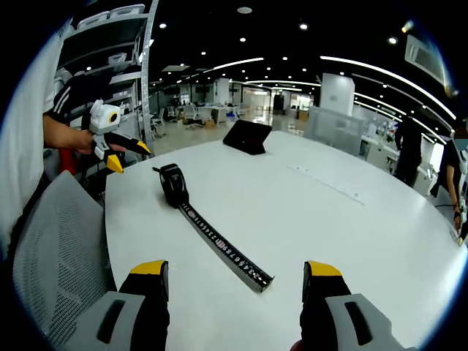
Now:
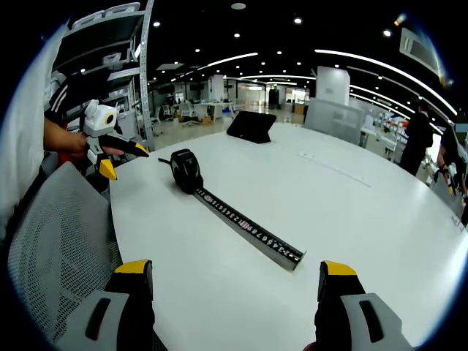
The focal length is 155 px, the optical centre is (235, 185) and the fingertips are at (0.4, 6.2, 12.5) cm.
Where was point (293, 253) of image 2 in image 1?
[262, 276]
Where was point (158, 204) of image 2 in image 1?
[147, 214]
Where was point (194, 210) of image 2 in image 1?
[178, 224]
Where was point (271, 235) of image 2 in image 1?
[243, 257]
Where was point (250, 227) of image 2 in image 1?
[225, 246]
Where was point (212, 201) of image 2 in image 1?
[194, 217]
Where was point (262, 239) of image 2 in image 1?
[235, 260]
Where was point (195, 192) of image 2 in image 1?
[181, 207]
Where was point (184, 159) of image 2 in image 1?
[170, 174]
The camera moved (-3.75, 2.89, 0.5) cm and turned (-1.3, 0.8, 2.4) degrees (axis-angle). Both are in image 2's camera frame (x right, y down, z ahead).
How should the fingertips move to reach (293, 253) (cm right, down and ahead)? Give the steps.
In image 1: (262, 276)
Lens distortion: too large to triangulate
Depth: about 18.3 cm
Right of the camera: about 7.7 cm
Down from the camera: about 9.0 cm
Offset = (right, down, depth) - fingertips = (7.7, 9.0, 18.3) - (0.4, 6.2, 12.5) = (7.3, 2.8, 5.8) cm
Between the fingers? no
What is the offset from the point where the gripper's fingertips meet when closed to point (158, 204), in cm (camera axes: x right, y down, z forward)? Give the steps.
In image 1: (147, 214)
Lens distortion: too large to triangulate
Depth: about 28.9 cm
Right of the camera: about -15.9 cm
Down from the camera: about 3.8 cm
Offset = (right, down, depth) - fingertips = (-15.9, 3.8, 28.9) - (0.4, 6.2, 12.5) = (-16.3, -2.4, 16.4) cm
Between the fingers? no
